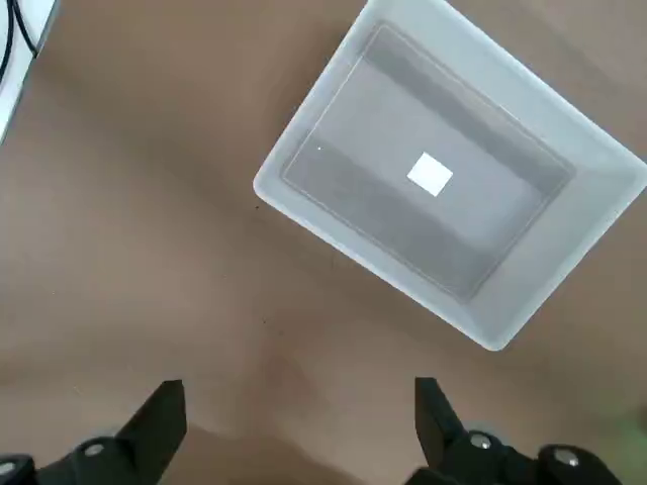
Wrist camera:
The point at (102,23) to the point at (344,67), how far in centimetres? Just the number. 27.6
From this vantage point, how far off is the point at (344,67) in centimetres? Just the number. 44.3
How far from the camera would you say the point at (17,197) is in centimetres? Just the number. 48.6
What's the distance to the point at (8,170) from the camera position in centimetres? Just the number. 47.8
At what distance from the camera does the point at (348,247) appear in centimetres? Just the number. 41.3
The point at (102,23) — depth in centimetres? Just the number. 43.7
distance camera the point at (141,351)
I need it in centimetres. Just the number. 53.7
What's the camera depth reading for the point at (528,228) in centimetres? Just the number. 48.6
